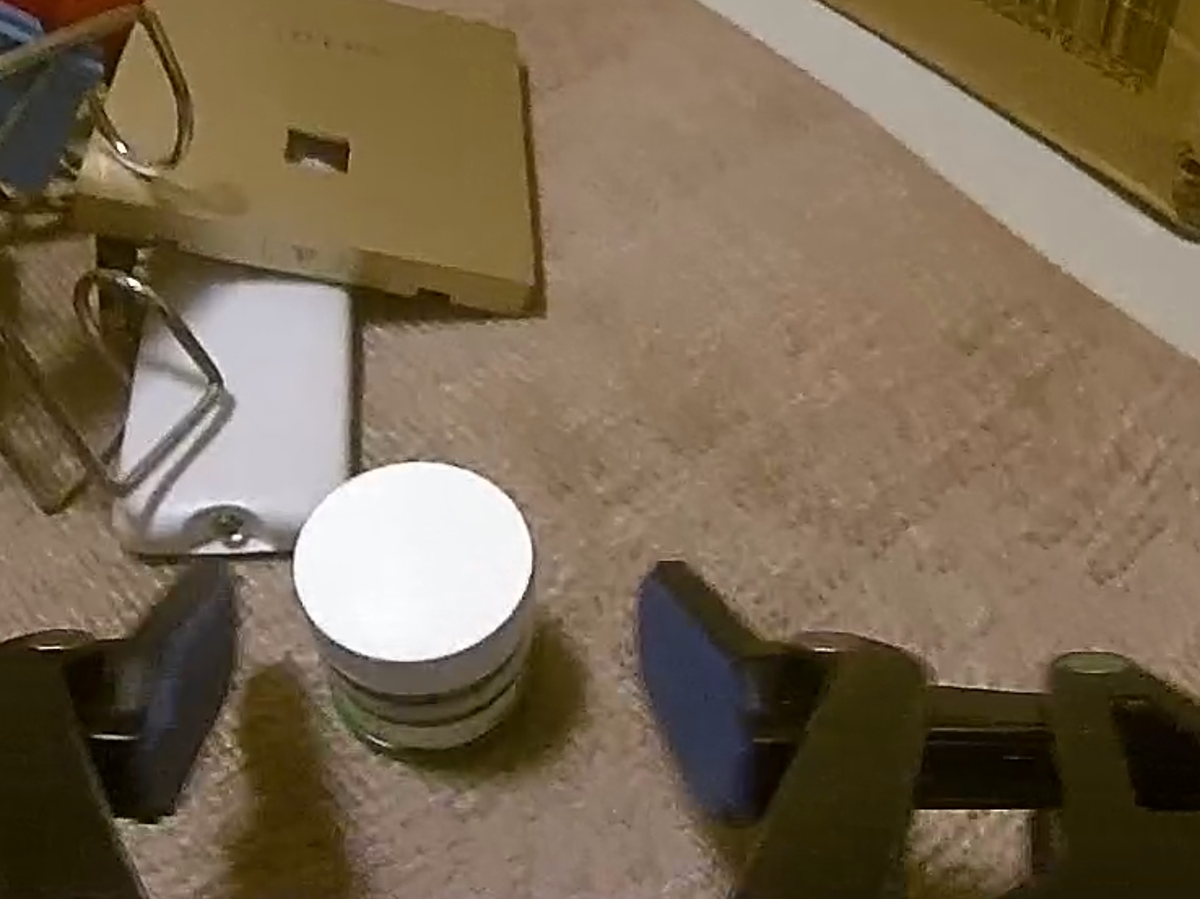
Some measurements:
Q: If a crop mistakenly cut the white lid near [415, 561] out of the photo, which half was kept, left or right?
A: right
Q: Of the two upright gridlines in a rule-of-thirds overlay, which one, left or right, is closer to the white lid?
A: left
